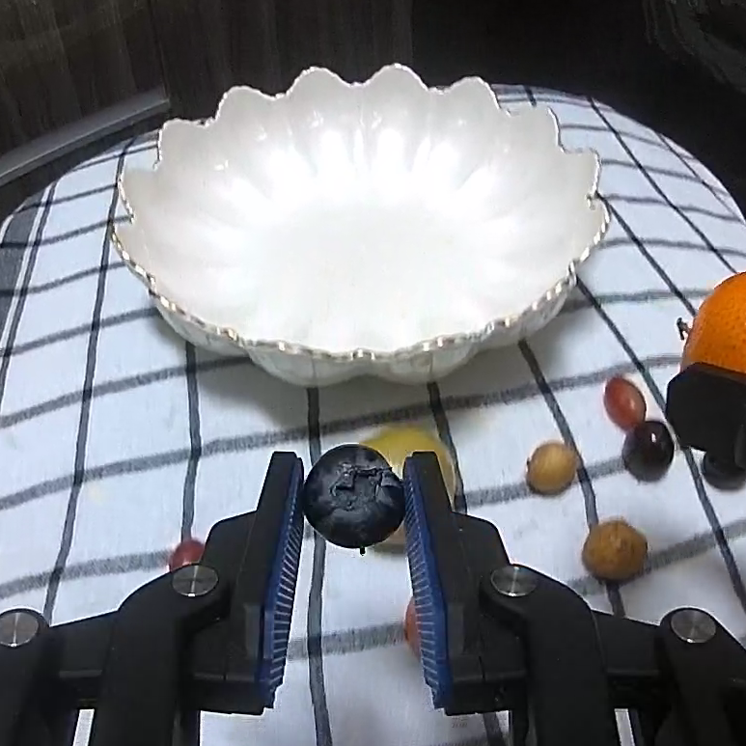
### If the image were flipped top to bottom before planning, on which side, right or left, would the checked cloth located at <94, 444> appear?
left

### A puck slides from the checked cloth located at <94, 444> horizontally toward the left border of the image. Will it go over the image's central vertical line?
no

